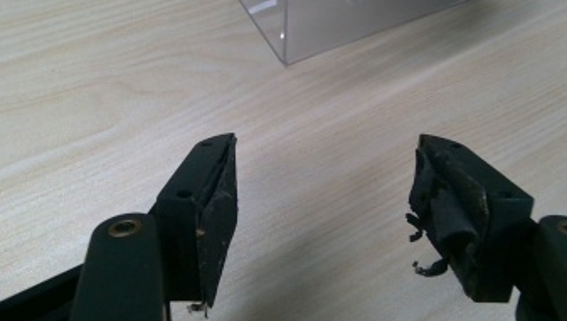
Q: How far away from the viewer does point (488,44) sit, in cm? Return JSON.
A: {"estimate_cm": 19.6}
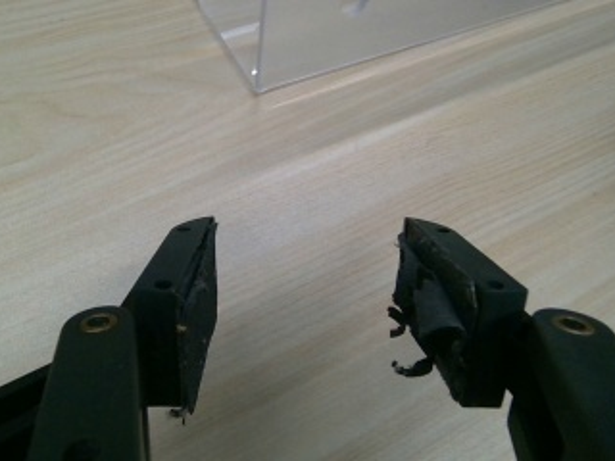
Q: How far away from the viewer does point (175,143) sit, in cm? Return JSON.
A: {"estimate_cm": 15.3}
